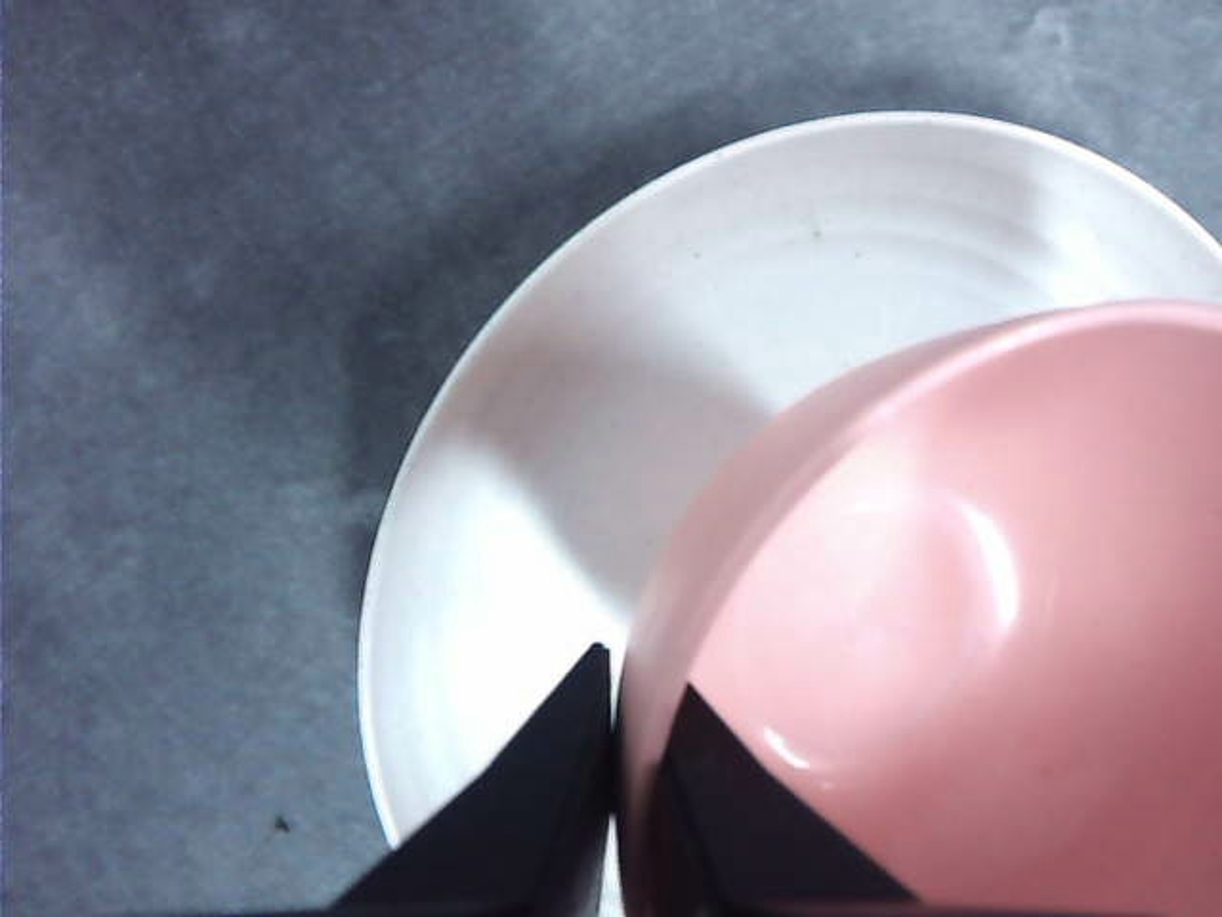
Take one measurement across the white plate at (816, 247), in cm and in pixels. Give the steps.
True size ~ 16.3 cm
Edges: (363, 618), (1077, 147)
Apparent size = sqrt((1077 - 363)**2 + (618 - 147)**2) = 855 px
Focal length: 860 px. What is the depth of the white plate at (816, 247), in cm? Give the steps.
Distance from the camera = focal length * true size / apparent size = 860 * 16.3 / 855 = 16.4 cm
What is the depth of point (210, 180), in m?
0.164
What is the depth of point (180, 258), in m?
0.165
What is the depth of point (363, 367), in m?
0.173
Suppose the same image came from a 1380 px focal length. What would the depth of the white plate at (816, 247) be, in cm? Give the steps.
Distance from the camera = focal length * true size / apparent size = 1380 * 16.3 / 855 = 26.3 cm
